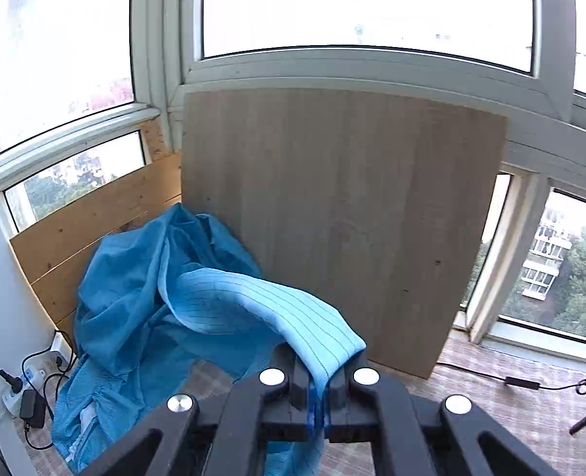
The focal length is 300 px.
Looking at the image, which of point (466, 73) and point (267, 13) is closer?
point (466, 73)

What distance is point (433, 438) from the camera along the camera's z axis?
0.057 meters

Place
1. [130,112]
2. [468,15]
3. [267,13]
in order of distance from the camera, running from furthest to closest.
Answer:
[130,112]
[267,13]
[468,15]

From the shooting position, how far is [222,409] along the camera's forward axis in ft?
0.219

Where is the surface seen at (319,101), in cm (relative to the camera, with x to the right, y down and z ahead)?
(3.0, -16.6, 33.5)

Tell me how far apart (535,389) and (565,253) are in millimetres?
226

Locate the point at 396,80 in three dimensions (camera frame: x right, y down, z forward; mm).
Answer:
(116, -184, 296)

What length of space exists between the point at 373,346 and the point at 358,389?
368 millimetres

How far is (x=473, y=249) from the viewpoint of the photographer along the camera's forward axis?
0.298 metres

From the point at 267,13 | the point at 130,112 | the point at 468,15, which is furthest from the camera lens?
the point at 130,112

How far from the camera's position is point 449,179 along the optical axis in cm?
29.0

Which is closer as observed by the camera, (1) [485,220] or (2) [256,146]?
(1) [485,220]

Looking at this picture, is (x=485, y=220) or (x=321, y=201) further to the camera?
(x=321, y=201)

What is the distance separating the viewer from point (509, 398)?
32.2cm

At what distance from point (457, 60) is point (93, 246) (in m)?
0.607

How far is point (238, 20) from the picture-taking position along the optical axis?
388mm

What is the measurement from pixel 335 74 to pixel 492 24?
0.721ft

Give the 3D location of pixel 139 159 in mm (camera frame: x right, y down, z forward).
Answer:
(-311, -155, 528)

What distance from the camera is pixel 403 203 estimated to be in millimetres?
324

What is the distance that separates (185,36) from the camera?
1.364ft

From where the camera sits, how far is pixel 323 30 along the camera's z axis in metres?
0.345

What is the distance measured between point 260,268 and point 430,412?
41.1 cm

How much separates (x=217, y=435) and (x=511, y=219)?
42.8 cm
